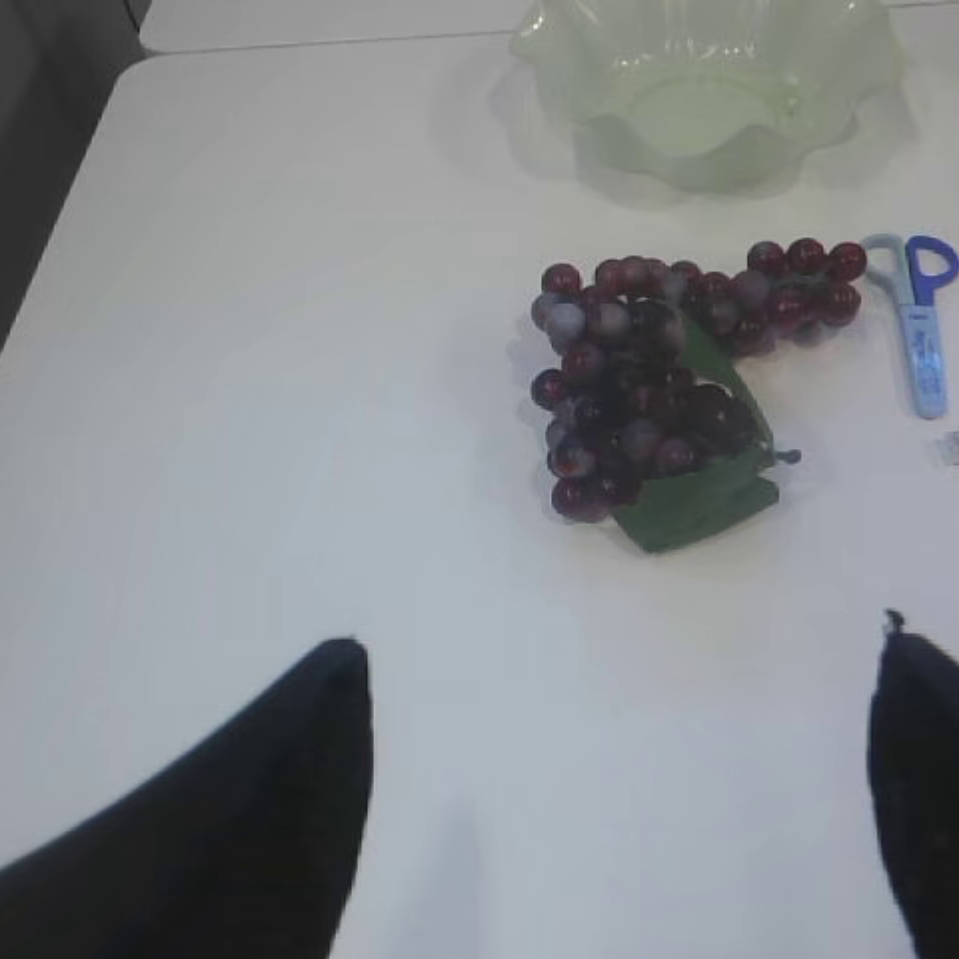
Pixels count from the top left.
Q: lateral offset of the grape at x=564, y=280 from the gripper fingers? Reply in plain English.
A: 2.2 cm left.
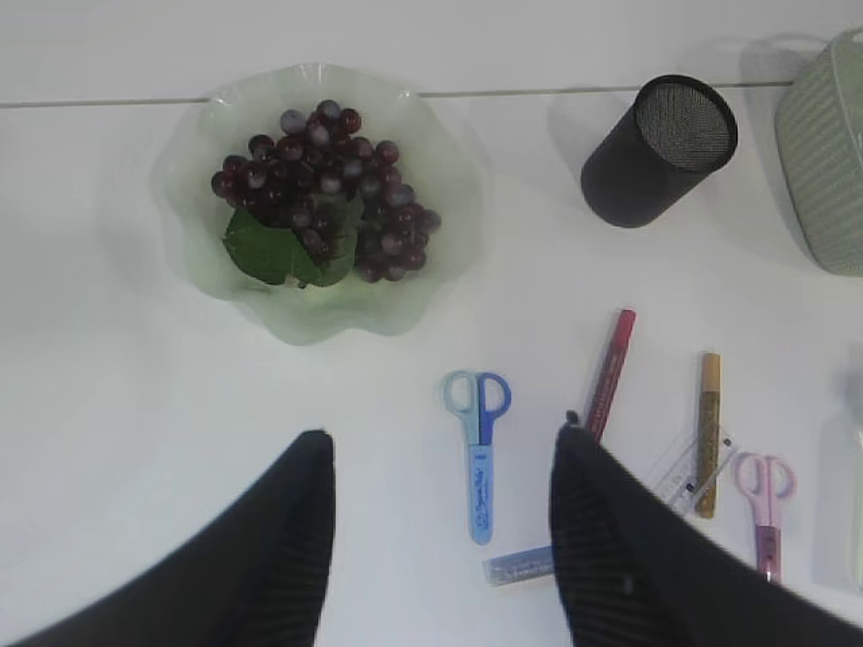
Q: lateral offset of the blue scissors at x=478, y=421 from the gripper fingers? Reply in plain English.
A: 3.0 cm right.
